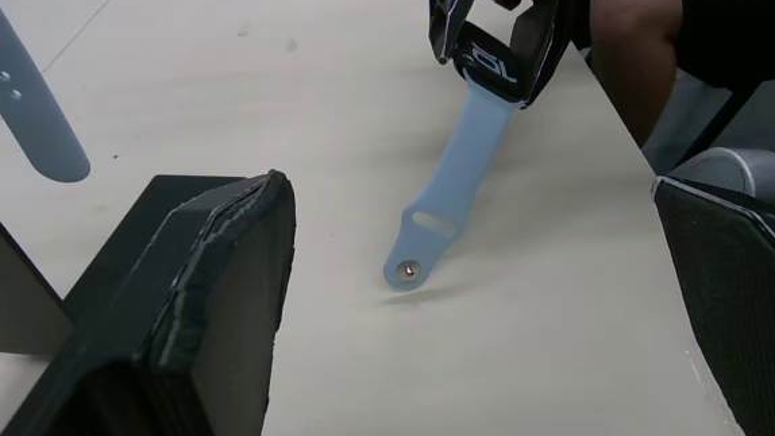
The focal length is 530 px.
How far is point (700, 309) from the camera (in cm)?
8.6
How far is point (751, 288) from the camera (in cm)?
7.3
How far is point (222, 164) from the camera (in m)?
0.295
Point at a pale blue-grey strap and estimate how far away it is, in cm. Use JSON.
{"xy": [436, 218], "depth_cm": 21.5}
